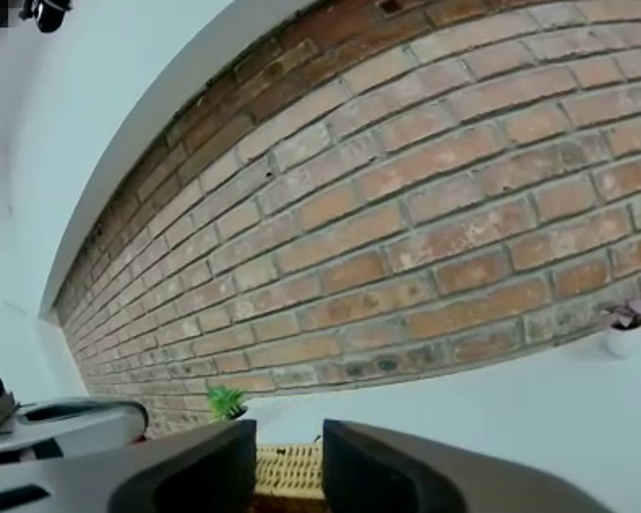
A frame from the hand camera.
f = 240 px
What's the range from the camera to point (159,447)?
About 5.4 cm from the camera.
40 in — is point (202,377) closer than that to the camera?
Yes.
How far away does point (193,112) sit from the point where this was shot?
About 49.2 cm.
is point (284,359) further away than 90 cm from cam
No.
